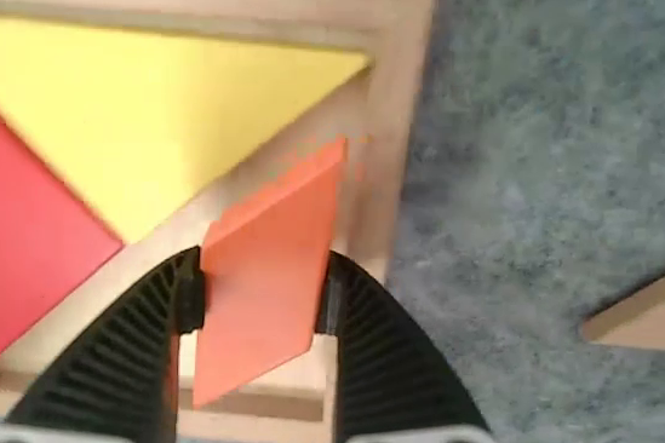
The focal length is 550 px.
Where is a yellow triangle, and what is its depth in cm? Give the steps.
Location: (138, 115)
Edge pixels: (117, 231), (138, 30)
Apparent size = √((138 − 117)² + (231 − 30)²) = 202 px
True size ≈ 4.8 cm
Depth = focal length × true size ÷ apparent size = 550 × 4.8 ÷ 202 = 13.1 cm
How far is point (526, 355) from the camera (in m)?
0.148
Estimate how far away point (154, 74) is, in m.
0.118
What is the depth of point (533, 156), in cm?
12.9
